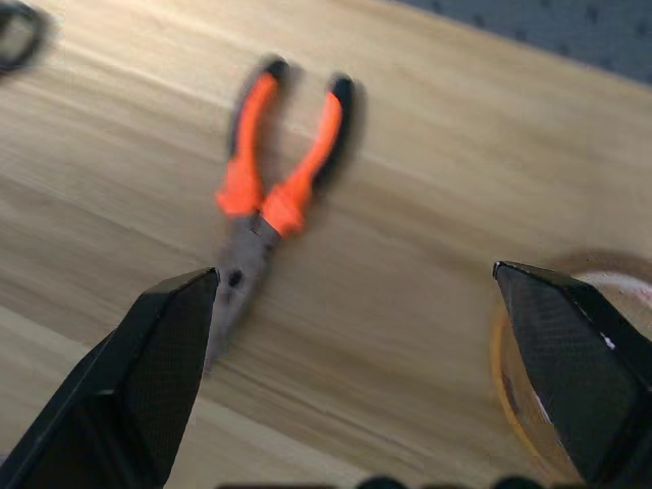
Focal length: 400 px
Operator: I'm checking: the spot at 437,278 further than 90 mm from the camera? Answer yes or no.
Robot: Yes
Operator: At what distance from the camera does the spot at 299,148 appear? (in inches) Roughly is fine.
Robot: It's about 9 in away.
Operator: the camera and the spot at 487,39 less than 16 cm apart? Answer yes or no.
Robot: No
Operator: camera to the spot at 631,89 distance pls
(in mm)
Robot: The camera is 230 mm from the spot at 631,89.
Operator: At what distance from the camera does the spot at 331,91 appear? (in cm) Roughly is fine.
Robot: 22 cm.
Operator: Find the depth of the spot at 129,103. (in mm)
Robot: Around 220 mm.
